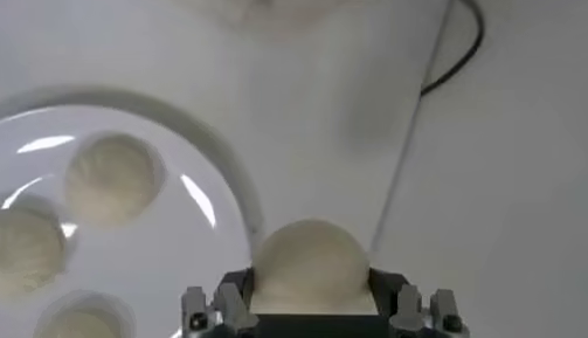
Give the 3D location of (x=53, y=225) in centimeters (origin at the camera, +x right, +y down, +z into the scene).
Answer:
(-25.0, 5.8, 39.2)

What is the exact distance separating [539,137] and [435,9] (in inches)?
10.05

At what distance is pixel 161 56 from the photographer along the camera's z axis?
1.395 ft

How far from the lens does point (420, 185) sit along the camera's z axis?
51.9cm

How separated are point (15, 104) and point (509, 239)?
65.4cm

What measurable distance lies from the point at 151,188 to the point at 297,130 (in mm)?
185

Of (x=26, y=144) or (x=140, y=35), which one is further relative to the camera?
(x=140, y=35)

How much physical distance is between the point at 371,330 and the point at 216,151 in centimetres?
33.1

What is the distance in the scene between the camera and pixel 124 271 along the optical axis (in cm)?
41.6

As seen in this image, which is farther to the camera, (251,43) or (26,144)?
(251,43)

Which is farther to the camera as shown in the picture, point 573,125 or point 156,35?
point 573,125

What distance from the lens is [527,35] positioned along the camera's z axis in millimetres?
567

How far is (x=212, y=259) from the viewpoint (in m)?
0.44

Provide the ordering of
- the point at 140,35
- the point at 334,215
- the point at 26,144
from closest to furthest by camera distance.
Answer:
the point at 26,144, the point at 140,35, the point at 334,215

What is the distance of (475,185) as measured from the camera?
556 mm

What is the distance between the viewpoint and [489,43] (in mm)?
546

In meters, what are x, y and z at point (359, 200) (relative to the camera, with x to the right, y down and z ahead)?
(0.086, 0.042, 0.506)

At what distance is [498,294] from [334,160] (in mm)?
335

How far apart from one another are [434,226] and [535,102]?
0.26m

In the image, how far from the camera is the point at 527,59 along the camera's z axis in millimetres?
575

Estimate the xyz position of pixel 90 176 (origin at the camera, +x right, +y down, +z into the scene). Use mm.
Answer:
(-212, 8, 397)

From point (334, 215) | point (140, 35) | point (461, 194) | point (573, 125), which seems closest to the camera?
point (140, 35)

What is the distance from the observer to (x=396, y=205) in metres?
0.51
